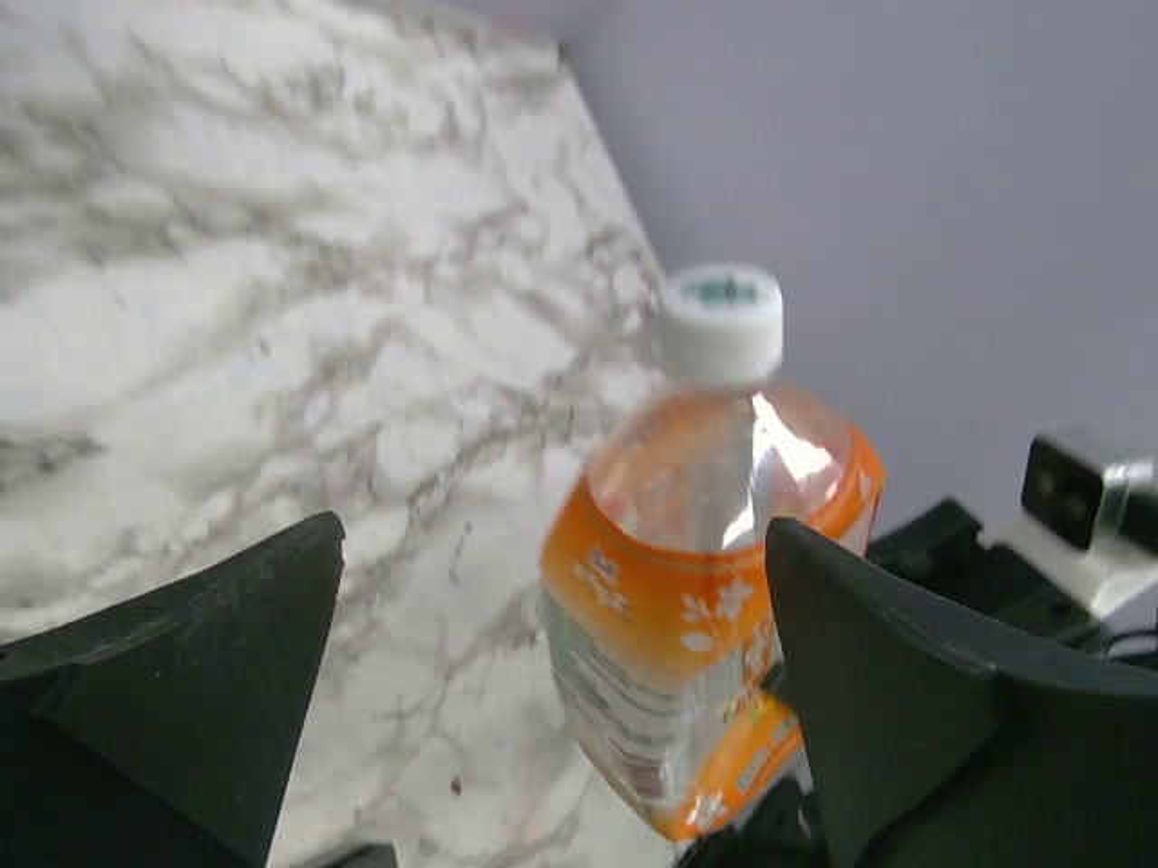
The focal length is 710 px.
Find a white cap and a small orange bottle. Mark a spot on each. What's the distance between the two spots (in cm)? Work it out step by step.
White cap: at (721, 308), depth ≈ 16.3 cm
Small orange bottle: at (657, 606), depth ≈ 17.9 cm
Offset across the image ≈ 7.3 cm
Depth offset = 17.9 - 16.3 = 1.6 cm
Distance = √(offset across the image² + depth offset²) = √(7.3² + 1.6²) = 7.5 cm
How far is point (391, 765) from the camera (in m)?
0.379
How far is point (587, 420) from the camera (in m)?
0.588
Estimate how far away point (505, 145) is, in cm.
64.5
